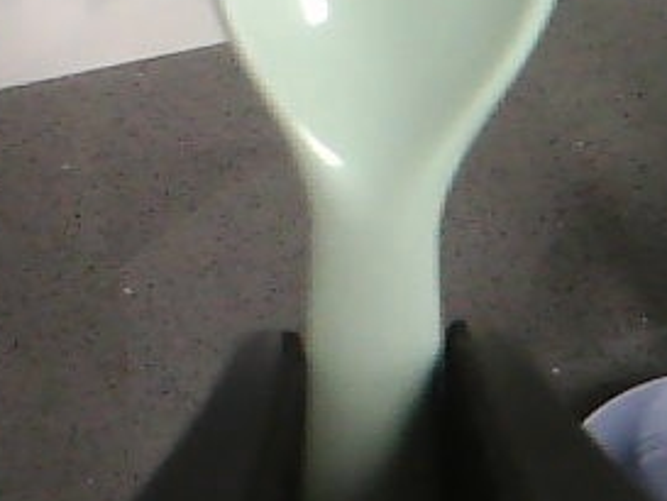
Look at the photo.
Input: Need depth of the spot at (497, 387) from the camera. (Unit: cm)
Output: Estimated at 10.3 cm.
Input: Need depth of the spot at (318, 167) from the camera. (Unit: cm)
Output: Estimated at 11.8 cm.
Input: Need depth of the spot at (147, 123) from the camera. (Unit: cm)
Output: Estimated at 66.5 cm.
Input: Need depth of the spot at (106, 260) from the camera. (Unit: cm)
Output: Estimated at 61.0 cm.
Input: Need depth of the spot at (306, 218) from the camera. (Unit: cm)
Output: Estimated at 63.6 cm.
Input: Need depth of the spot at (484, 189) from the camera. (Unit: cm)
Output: Estimated at 66.1 cm.
